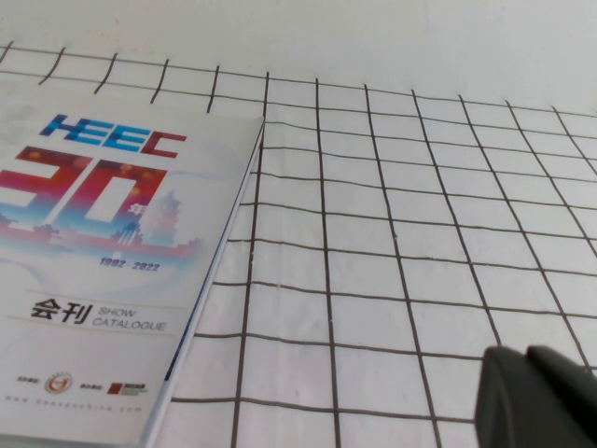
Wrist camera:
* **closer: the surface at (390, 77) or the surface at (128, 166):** surface at (128, 166)
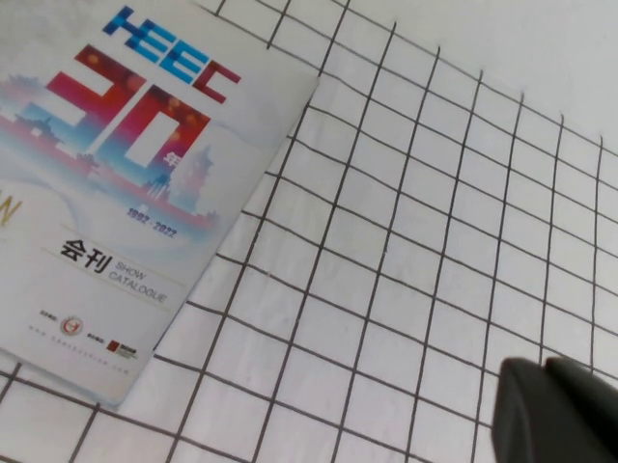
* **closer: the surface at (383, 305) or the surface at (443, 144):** surface at (383, 305)
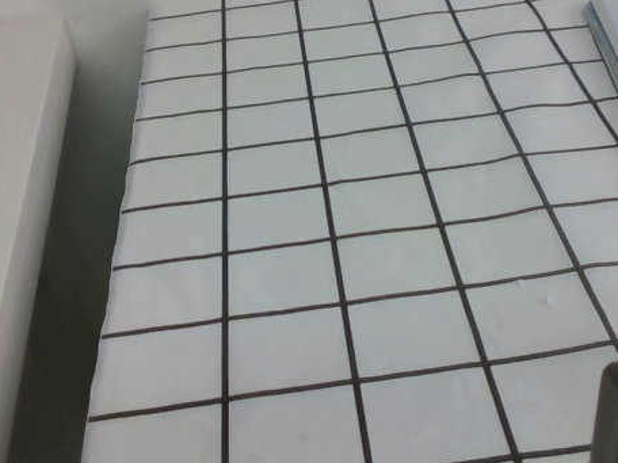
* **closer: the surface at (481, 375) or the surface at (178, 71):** surface at (481, 375)
